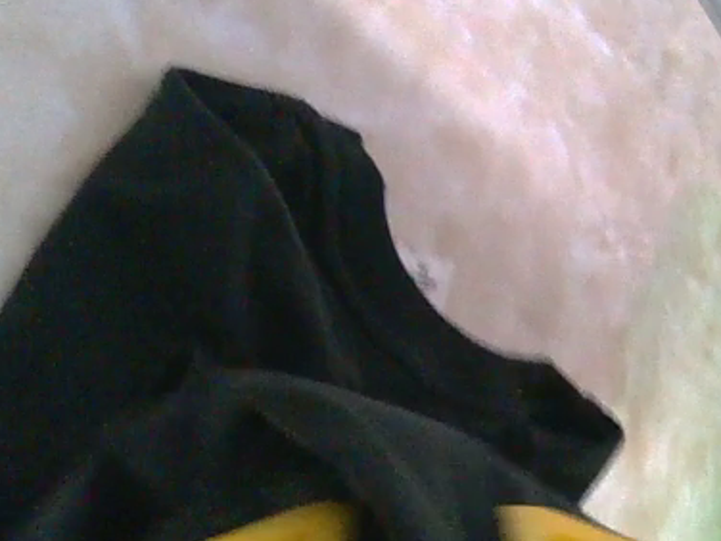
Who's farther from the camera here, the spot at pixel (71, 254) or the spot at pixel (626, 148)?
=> the spot at pixel (626, 148)
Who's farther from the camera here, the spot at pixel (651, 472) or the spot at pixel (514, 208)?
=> the spot at pixel (651, 472)
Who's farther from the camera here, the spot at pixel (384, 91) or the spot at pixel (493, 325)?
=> the spot at pixel (493, 325)
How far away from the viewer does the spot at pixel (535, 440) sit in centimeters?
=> 26.3 centimetres
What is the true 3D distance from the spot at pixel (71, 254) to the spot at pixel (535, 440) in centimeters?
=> 16.8 centimetres
